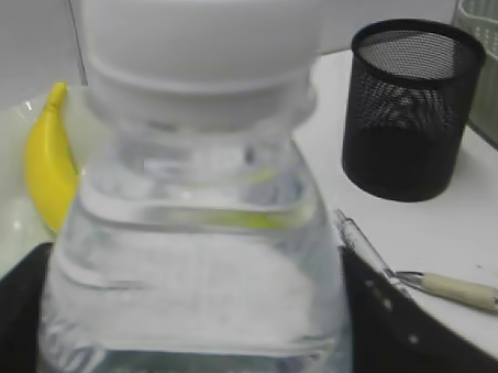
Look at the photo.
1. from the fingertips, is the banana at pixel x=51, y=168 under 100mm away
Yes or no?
no
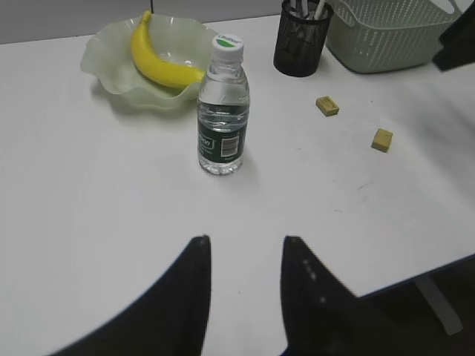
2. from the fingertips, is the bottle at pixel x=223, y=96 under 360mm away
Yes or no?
yes
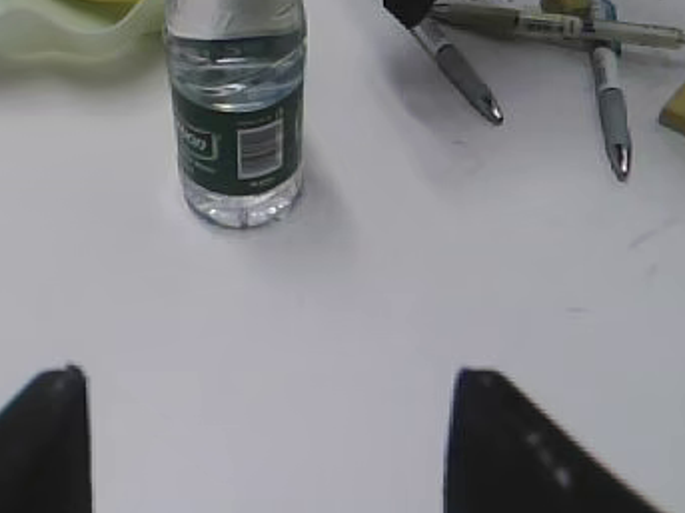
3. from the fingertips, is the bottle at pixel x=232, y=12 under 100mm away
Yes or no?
no
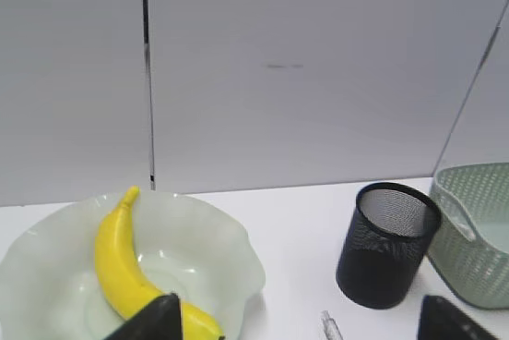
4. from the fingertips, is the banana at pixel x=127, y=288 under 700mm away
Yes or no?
yes
